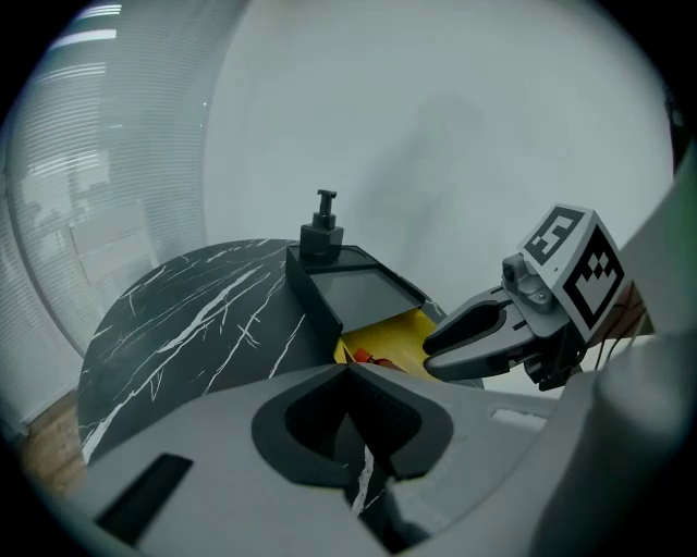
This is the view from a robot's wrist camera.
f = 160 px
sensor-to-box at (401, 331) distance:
31.2 centimetres
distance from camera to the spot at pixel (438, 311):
42.2 centimetres
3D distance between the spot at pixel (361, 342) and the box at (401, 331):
9.3 centimetres
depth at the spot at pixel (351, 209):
62.8 centimetres
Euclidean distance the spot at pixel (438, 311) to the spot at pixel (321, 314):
34.6 centimetres
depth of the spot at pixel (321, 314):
23.8 centimetres
